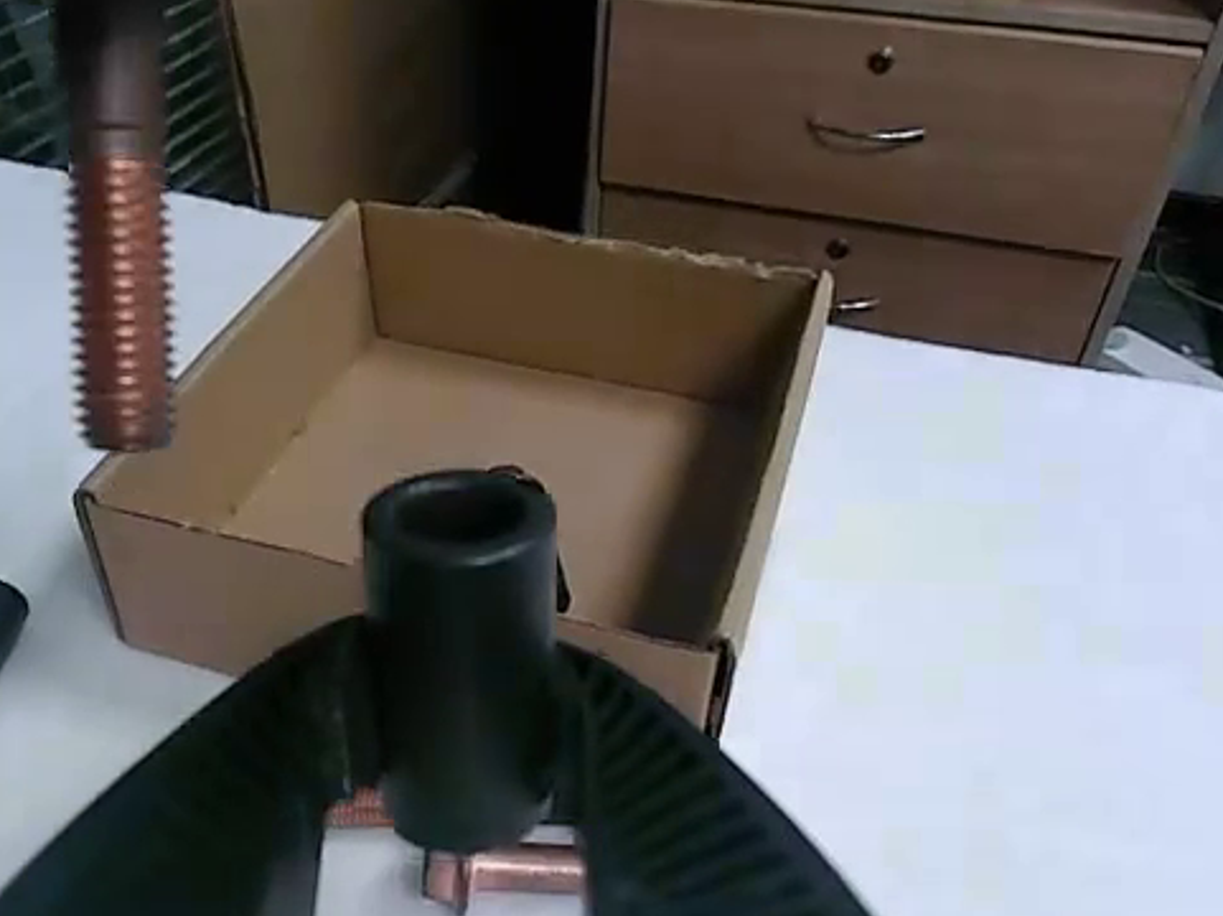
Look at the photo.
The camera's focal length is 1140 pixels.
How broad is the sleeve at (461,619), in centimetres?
2.1 cm.

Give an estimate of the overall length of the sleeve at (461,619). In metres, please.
0.044 m.

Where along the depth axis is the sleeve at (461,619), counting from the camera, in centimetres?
11.8 cm.

